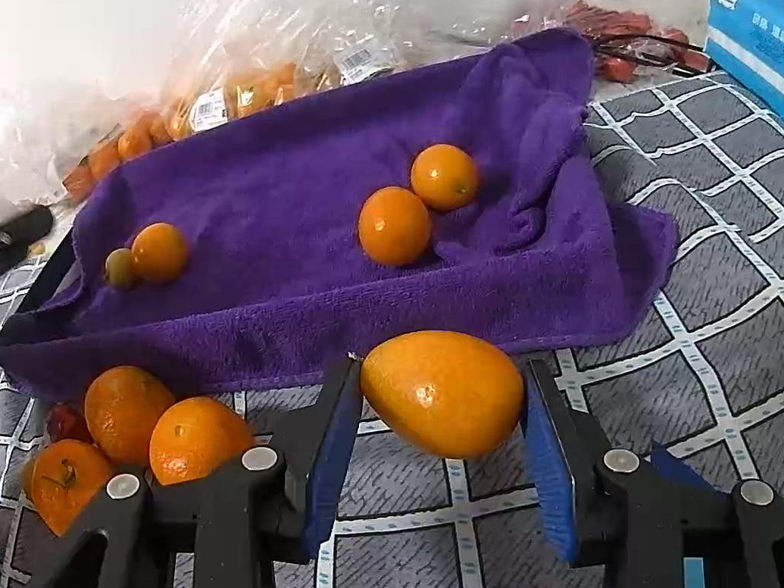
the depth move for the purple towel @ [311, 192] to reach the large oval orange fruit @ [441, 393], relative to the camera, is closer
toward the little greenish-brown fruit @ [120, 268], the camera-relative depth direction for the large oval orange fruit @ [441, 393]: farther
The answer for where the large oval orange fruit @ [441, 393] is vertically in the image relative to the purple towel @ [311, 192] is down.
Along the image's vertical axis, the little greenish-brown fruit @ [120, 268] is displaced from the large oval orange fruit @ [441, 393] in this direction: up.
If the robot picked up the smaller orange @ [160, 253], it would carry it to the large oval orange fruit @ [441, 393] by moving it to the right in the frame.
With respect to the purple towel @ [311, 192], the little greenish-brown fruit @ [120, 268] is positioned to the left in the frame.
the on-screen vertical direction for getting the smaller orange @ [160, 253] to the large oval orange fruit @ [441, 393] is down
